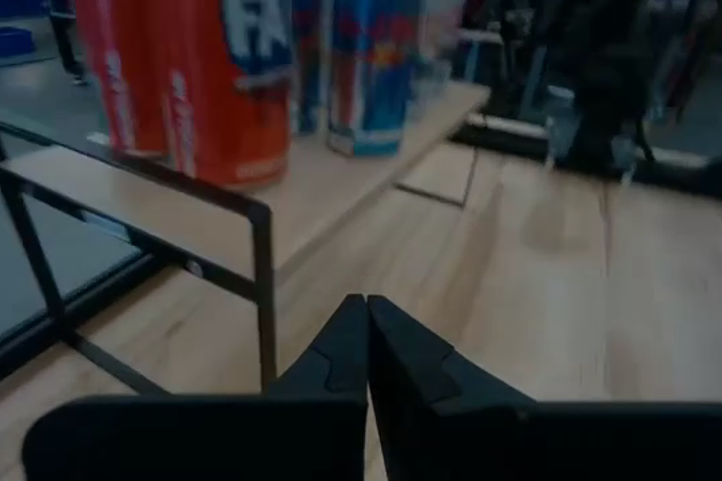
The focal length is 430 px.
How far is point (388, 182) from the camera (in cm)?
27.0
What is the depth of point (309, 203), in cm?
23.2
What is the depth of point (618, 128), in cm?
62.9
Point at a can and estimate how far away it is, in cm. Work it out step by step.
Location: (373, 22)
Endpoints: (331, 75), (409, 78)
Apparent size = sqrt((409 - 331)^2 + (78 - 75)^2) = 78 px
True size: about 4.7 cm
Distance from the camera = focal length * true size / apparent size = 430 * 4.7 / 78 = 25.9 cm
